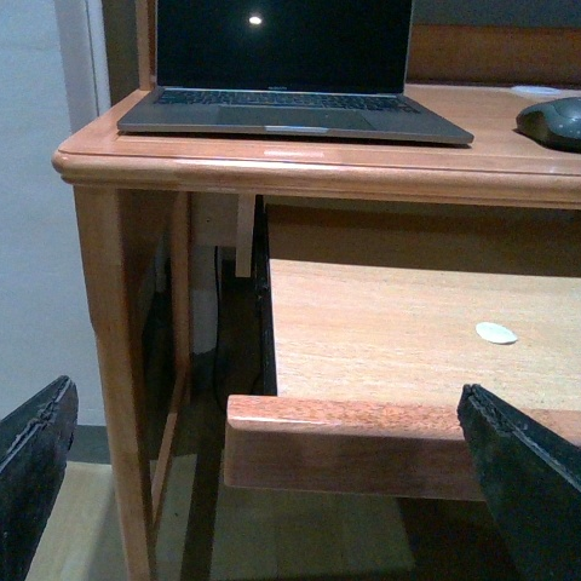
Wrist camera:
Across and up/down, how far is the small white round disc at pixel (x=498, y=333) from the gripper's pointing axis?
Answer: Shift 17.0 cm to the right and 10.7 cm down.
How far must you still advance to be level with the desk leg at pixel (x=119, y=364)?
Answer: Roughly 29.2 cm ahead of the tips.
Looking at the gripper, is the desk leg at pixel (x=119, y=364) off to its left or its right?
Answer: Left, that's it.
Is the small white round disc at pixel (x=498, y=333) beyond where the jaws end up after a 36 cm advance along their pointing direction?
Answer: no
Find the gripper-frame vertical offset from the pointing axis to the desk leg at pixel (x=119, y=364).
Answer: The gripper's vertical error to the desk leg at pixel (x=119, y=364), expressed in its own frame, is 21.8 cm down.
